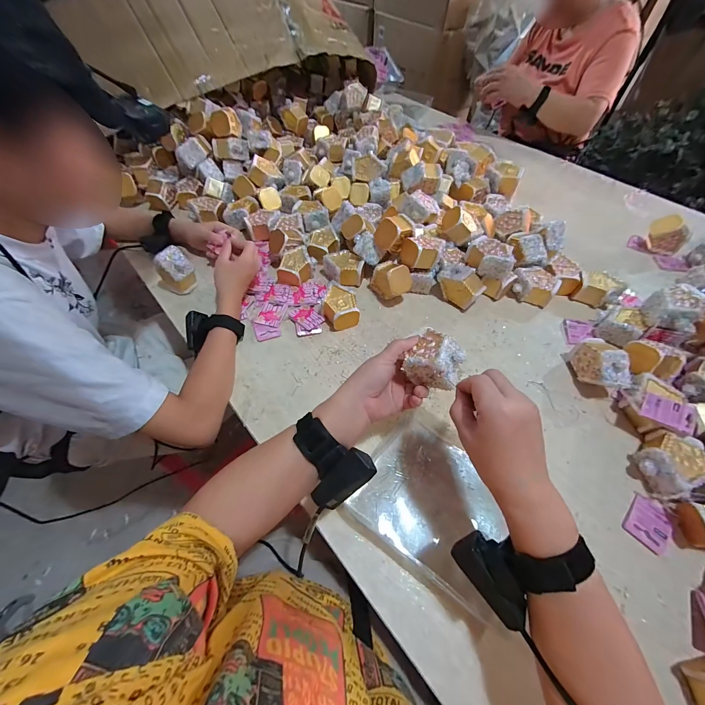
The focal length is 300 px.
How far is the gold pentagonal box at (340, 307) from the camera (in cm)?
56.7
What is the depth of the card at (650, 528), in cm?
39.6
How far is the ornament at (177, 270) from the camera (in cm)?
59.6
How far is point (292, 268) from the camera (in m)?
0.605
